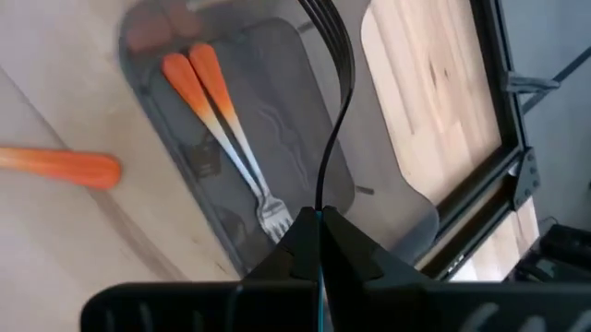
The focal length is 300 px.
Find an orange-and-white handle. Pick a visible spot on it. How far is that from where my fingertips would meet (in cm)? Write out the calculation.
Where the fingertips would meet: at (321, 218), depth ≈ 10.9 cm
Orange-and-white handle: at (90, 170), depth ≈ 18.3 cm
Ahead = object depth - fingertip depth = 18.3 - 10.9 = 7.4 cm
Right of the fingertips ≈ -13.4 cm
Down from the fingertips ≈ -1.6 cm
Distance = √(ahead² + right² + down²) = √(7.4² + (-13.4)² + (-1.6)²) = 15.4 cm
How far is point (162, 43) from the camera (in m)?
0.193
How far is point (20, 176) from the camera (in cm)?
17.0
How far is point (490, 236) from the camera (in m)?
0.377
